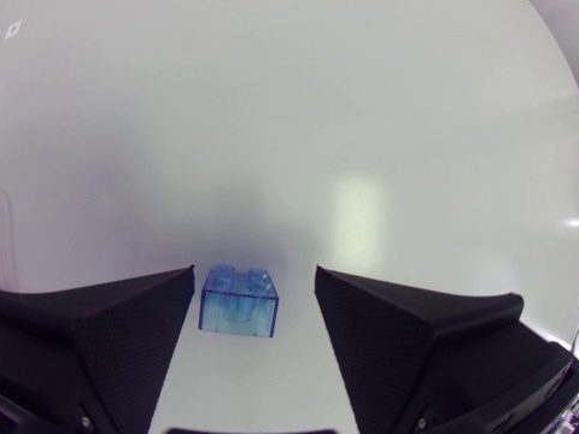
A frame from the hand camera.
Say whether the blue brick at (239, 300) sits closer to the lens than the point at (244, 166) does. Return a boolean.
True

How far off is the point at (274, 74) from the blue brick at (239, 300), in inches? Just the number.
4.4

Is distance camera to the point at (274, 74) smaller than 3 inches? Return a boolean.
False

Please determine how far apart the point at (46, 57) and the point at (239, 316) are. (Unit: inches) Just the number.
7.8

